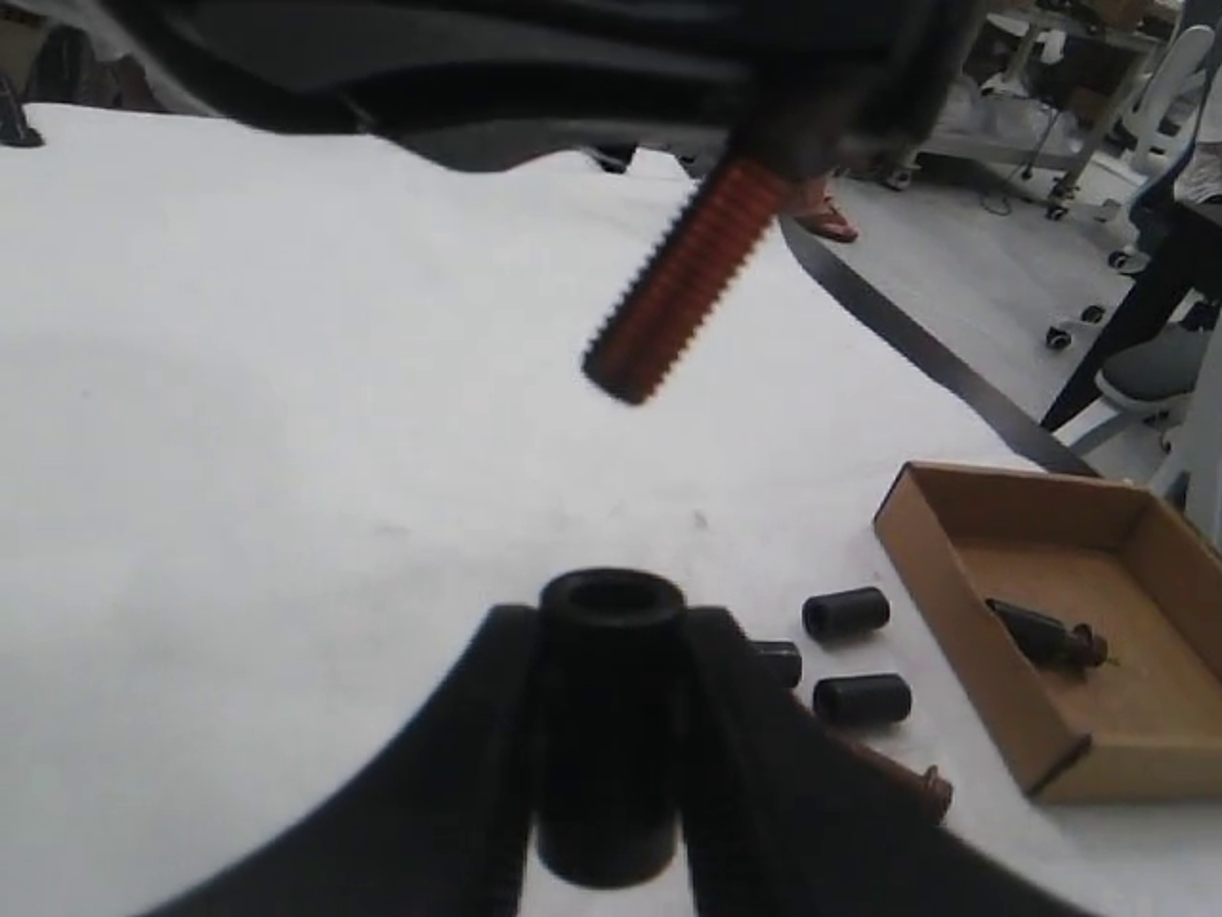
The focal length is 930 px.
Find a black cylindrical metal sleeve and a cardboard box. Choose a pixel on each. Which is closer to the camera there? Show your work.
Black cylindrical metal sleeve: pixel (867, 698), depth ≈ 35.5 cm
Cardboard box: pixel (1075, 549), depth ≈ 50.2 cm
Comparison: 35.5 < 50.2
Closer: black cylindrical metal sleeve
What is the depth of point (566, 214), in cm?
66.6
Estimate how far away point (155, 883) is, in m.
0.25
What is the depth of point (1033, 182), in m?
3.85
